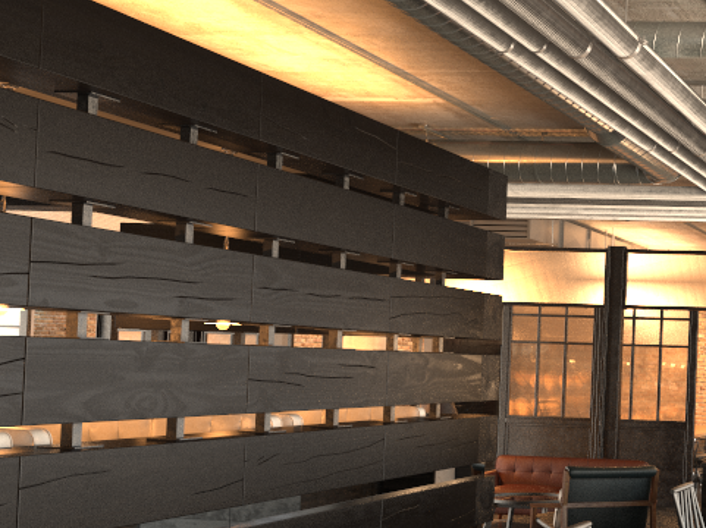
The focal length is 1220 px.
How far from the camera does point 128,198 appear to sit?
5.10m

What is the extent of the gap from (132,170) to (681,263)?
8.06m

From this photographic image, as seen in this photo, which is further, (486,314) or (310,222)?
(486,314)

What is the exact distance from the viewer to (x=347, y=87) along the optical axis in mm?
7730

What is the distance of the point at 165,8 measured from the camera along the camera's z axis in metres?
6.41

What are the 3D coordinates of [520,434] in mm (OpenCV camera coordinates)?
(1712, 1878, 13966)

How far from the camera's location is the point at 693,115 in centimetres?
551

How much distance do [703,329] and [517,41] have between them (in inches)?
501

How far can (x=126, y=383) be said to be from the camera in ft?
16.7

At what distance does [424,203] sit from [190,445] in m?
2.62

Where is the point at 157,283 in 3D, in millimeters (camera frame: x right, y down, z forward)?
(-668, 83, 5242)

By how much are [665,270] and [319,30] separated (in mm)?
6738

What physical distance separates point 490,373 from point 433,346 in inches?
21.2

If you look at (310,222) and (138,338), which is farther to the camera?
(138,338)

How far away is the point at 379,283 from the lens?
6.74 meters

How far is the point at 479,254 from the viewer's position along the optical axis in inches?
309

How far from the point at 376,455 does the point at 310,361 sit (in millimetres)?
817

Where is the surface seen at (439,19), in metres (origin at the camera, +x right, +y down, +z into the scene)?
(0.31, -0.90, 4.82)

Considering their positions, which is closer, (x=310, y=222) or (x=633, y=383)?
(x=310, y=222)

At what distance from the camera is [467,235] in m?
7.68

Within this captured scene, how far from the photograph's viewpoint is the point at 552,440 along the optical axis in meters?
13.8

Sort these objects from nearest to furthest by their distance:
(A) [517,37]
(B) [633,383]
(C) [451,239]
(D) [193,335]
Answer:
(A) [517,37] → (C) [451,239] → (D) [193,335] → (B) [633,383]

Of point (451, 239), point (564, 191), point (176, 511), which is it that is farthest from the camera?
point (564, 191)
